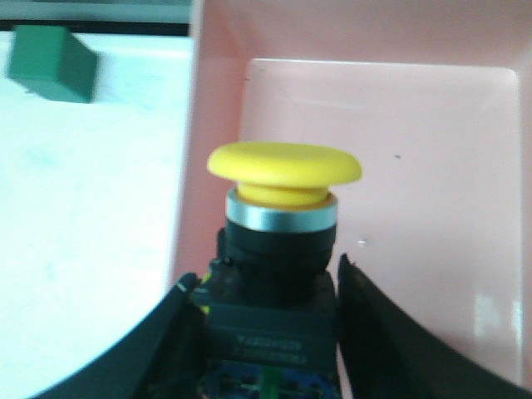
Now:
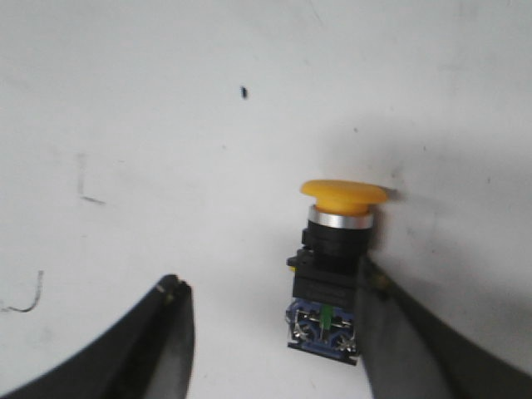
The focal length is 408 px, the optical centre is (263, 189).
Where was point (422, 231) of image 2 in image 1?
[61, 298]
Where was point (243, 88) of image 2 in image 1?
out of view
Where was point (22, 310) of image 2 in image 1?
out of view
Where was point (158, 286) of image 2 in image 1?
on the gripper
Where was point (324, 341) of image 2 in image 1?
out of view
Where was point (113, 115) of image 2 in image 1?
out of view
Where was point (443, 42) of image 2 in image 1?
[69, 197]
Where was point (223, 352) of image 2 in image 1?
out of view
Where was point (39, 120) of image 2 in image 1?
out of view
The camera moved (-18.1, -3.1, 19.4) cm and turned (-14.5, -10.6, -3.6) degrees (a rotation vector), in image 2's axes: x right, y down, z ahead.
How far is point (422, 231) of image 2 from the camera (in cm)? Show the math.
In image 1: (61, 298)
Lens distortion: small
With the camera's turn undone = (61, 298) rotated by (14.5, 10.6, 3.6) degrees = (150, 179)
Shift in x = 150 − 422 = -272 px
Pixels from centre = 150 − 263 = -113 px
Depth = (focal length × move right − pixels from centre × move ahead) / shift = (408 × (-18.1) − (-113) × 19.4) / (-272) = (-7384.8 − (-2192.2)) / (-272) = -5192.6 / (-272) = 19.1 cm
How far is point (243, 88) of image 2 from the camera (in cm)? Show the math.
In image 1: out of view, so can't triangulate
Depth ≈ 21.9 cm
